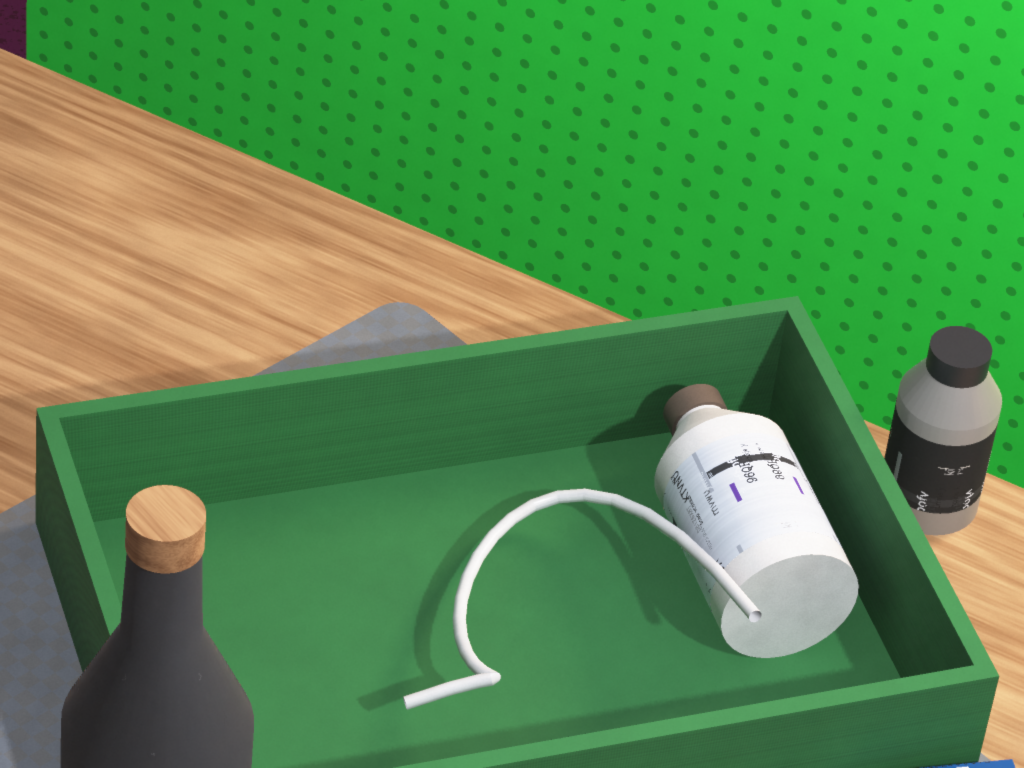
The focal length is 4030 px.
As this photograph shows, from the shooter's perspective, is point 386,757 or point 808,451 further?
point 808,451

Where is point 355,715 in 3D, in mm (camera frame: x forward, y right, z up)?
(1848, -72, -152)

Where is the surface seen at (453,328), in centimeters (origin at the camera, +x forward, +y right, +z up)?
(205.2, -3.0, 2.8)

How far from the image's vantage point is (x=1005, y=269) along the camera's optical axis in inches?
88.61

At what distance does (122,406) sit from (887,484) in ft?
1.178

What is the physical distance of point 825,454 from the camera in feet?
6.393

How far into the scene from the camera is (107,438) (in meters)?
1.889

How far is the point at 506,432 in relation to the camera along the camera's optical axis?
196.9 centimetres

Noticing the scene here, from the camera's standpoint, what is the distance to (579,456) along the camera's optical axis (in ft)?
6.517

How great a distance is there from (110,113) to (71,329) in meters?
0.173

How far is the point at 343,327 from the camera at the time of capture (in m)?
2.045

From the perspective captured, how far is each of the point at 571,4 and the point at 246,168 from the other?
0.857 ft

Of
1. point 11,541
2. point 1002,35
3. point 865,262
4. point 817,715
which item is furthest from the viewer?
point 865,262

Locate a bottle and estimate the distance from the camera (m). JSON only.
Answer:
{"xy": [752, 525], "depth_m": 1.868}

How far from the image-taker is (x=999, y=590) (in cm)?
194.8

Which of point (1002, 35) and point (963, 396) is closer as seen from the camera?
point (963, 396)

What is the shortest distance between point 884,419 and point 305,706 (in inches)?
24.21

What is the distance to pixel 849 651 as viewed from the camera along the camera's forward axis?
74.99 inches
